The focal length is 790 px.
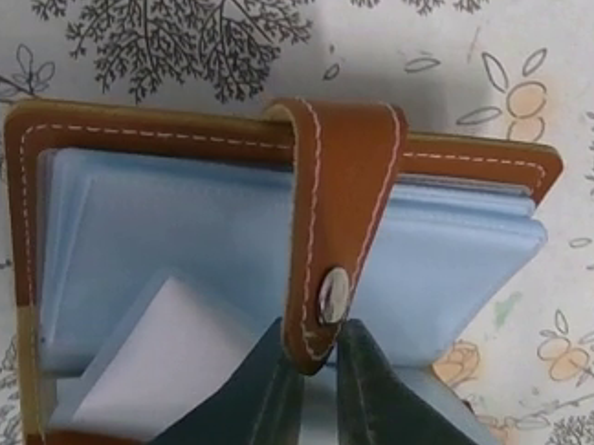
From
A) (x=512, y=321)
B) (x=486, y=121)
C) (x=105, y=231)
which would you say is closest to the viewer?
(x=105, y=231)

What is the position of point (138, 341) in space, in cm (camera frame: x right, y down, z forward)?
(-3.0, 2.3, 15.0)

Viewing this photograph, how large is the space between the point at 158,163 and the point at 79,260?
0.95 inches

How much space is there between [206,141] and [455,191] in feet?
0.17

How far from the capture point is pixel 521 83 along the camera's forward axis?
174 mm

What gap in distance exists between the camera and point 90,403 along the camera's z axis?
5.98 inches

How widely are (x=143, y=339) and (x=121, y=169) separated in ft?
0.12

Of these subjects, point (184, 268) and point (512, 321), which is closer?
point (184, 268)

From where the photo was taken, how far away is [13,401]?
19.6 cm

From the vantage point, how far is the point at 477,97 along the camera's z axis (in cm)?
17.4

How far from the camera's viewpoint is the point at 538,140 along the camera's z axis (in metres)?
0.18

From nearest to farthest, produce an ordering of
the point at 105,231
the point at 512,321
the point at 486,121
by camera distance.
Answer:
the point at 105,231 < the point at 486,121 < the point at 512,321

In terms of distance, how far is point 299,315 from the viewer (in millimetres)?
126

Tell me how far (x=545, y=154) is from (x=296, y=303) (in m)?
0.06

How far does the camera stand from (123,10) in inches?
5.88

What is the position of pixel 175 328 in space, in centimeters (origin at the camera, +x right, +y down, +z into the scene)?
(-2.3, 2.0, 15.0)

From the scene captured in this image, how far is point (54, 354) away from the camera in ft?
0.51

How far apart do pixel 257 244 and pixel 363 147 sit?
3.0cm

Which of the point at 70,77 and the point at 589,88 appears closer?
the point at 70,77

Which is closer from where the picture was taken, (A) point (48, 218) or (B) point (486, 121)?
(A) point (48, 218)

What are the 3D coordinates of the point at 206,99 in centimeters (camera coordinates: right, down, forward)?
(-1.8, -2.5, 16.3)

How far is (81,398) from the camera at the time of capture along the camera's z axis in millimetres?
153

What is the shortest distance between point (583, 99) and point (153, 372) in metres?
0.11
